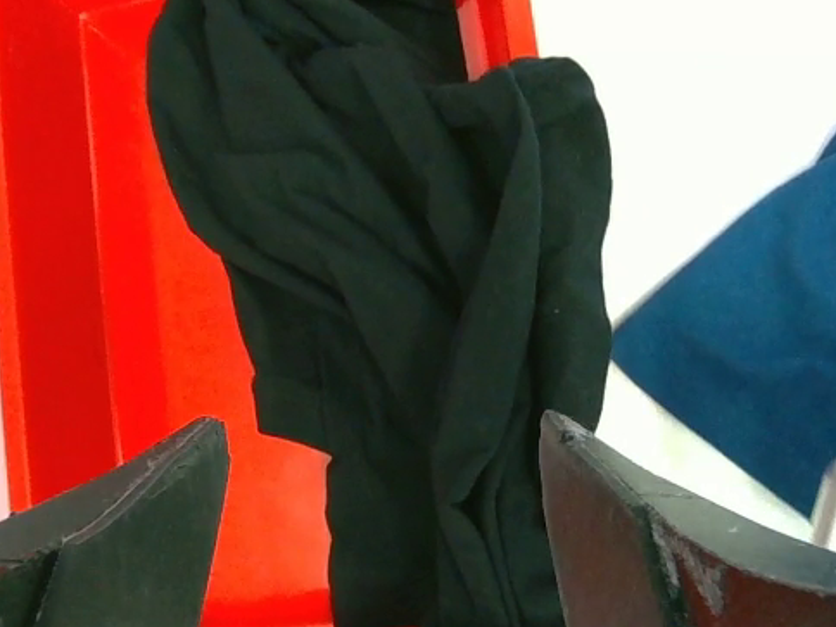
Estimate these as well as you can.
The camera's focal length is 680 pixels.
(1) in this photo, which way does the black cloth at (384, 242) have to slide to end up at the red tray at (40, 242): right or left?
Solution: Left.
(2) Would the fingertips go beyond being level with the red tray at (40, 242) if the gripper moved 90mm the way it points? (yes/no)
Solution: No.
